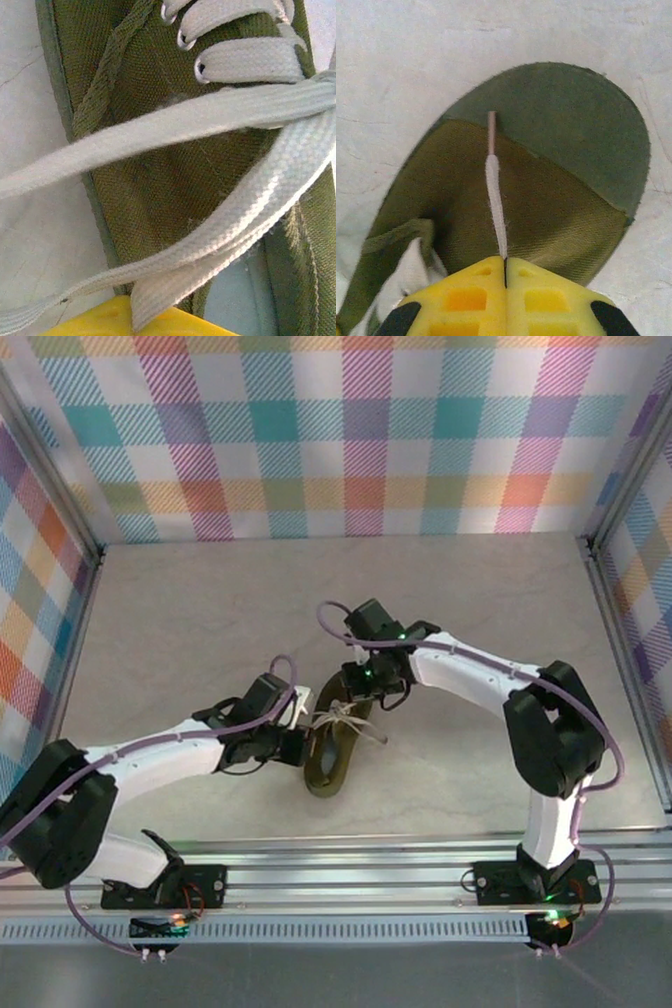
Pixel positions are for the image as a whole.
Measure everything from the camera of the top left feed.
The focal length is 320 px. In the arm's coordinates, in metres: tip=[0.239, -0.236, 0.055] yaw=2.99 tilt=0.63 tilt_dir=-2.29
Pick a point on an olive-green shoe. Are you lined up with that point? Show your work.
Olive-green shoe: at (162, 187)
Spot straight below the gripper: (102, 290)
Gap right in the image ≈ 0.014 m
Gap up in the image ≈ 0.039 m
Image right, in the arm's axes = (cos(yaw), sin(yaw)) = (cos(2.99), sin(2.99)) = (-0.989, 0.151)
Image up, in the arm's axes = (-sin(yaw), cos(yaw)) = (-0.151, -0.989)
Move = gap right · image right + gap up · image up = 0.014 · (-0.989, 0.151) + 0.039 · (-0.151, -0.989) = (-0.020, -0.036) m
New position = tip + move = (0.239, -0.236) + (-0.020, -0.036) = (0.219, -0.272) m
Distance to move = √((-0.020)² + (-0.036)²) = 0.041 m
Lined up (within 0.02 m)? 0.041 ≥ 0.02, so no
